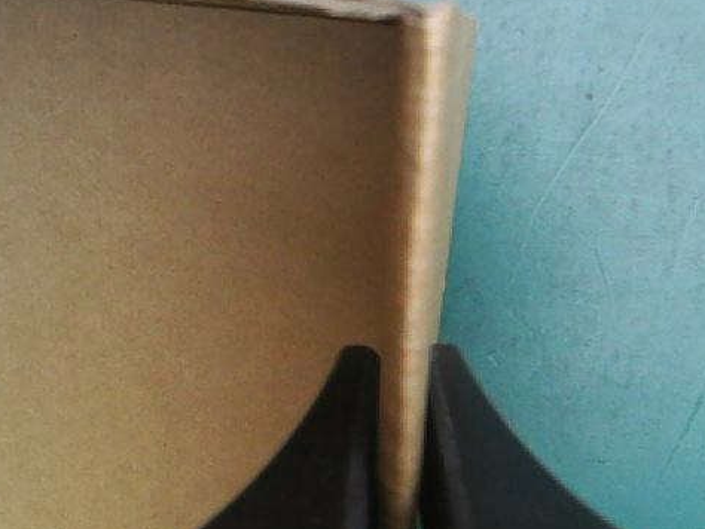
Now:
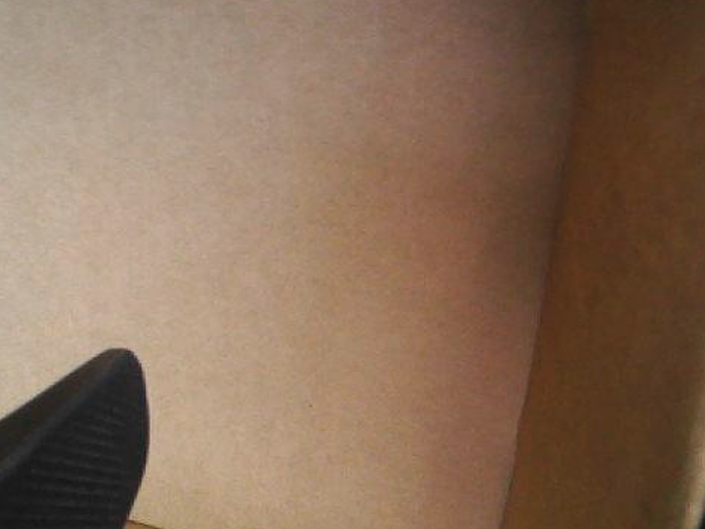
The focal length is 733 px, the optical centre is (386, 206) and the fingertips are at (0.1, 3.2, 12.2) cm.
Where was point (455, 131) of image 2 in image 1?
[283, 162]
